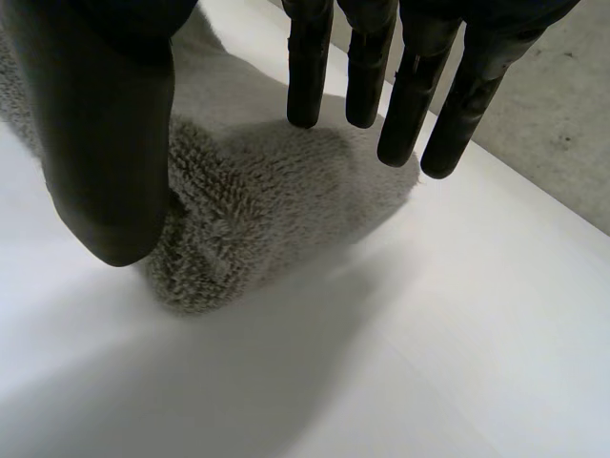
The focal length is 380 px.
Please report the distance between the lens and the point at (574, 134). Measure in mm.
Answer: 542 millimeters, roughly.
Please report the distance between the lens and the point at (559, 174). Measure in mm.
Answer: 564 millimeters, roughly.
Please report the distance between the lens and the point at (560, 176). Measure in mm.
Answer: 564 millimeters, roughly.
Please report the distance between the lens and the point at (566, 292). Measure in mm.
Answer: 377 millimeters, roughly.
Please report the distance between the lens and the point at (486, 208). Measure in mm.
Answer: 444 millimeters, roughly.
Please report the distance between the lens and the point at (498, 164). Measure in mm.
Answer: 578 millimeters, roughly.
